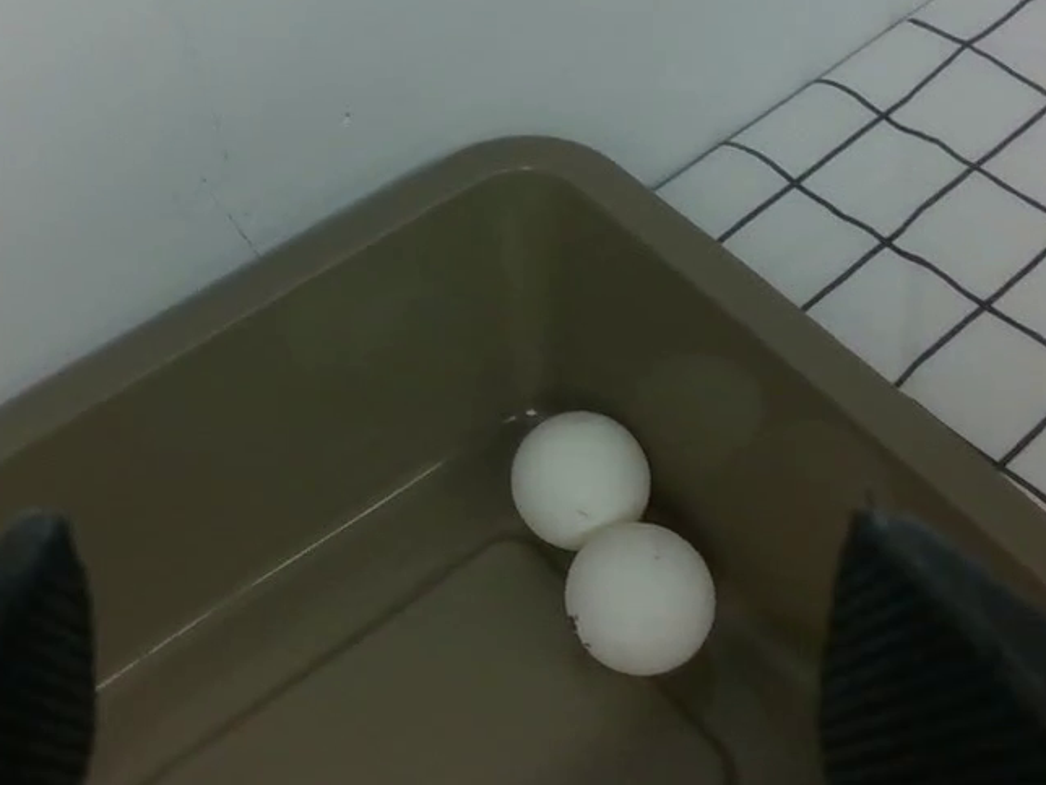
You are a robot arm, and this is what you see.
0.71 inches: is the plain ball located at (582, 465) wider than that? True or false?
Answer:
True
